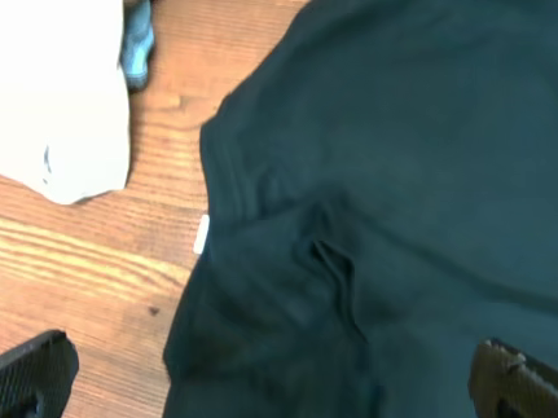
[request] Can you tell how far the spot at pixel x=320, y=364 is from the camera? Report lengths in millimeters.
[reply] 275 mm
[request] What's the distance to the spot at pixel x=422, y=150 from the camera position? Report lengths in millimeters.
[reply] 286 mm
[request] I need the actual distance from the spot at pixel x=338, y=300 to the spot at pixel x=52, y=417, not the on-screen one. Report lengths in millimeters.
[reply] 212 mm
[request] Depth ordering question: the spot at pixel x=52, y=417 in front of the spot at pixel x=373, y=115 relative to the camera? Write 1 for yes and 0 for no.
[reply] 1
